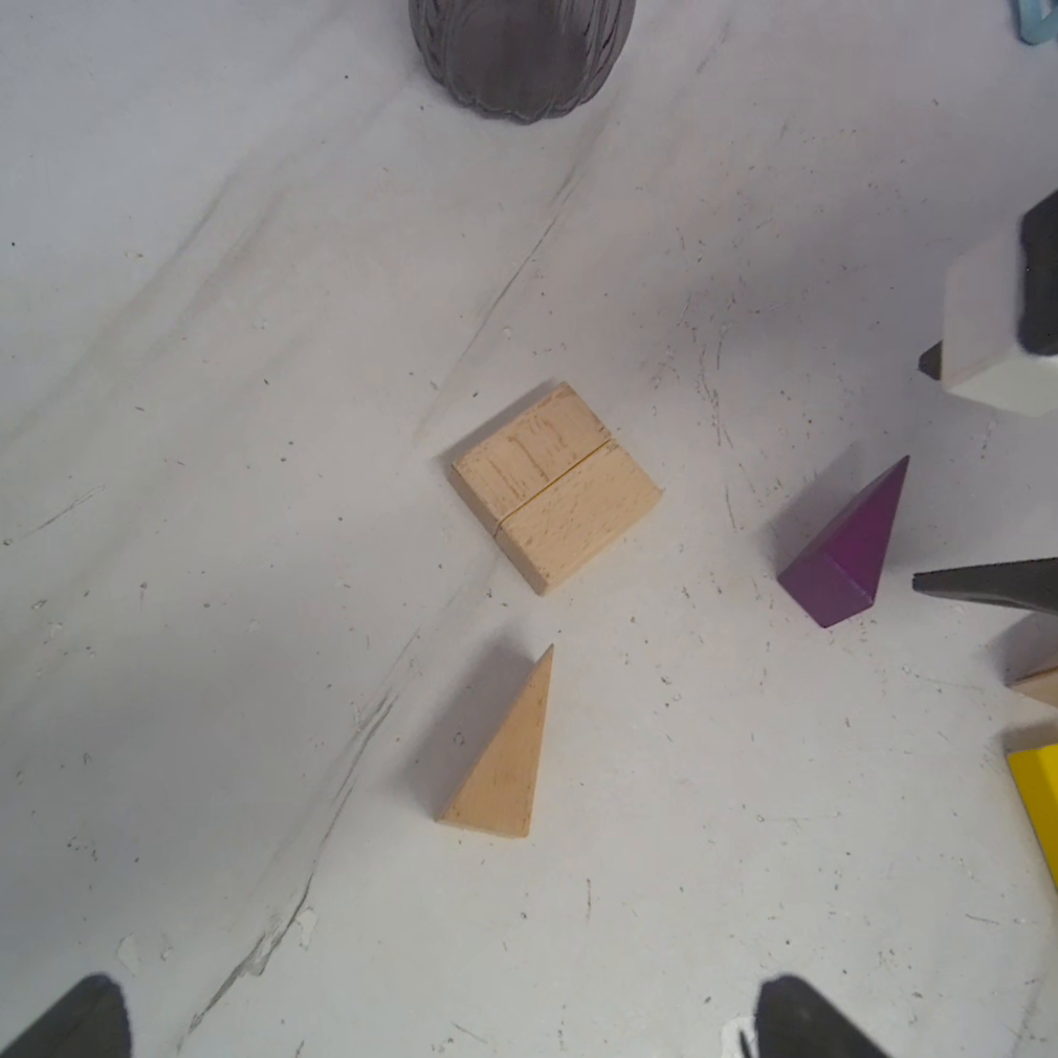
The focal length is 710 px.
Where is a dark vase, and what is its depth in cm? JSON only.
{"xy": [518, 57], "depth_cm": 32.3}
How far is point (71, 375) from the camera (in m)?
0.271
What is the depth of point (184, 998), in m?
0.217
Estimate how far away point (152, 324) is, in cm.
28.1
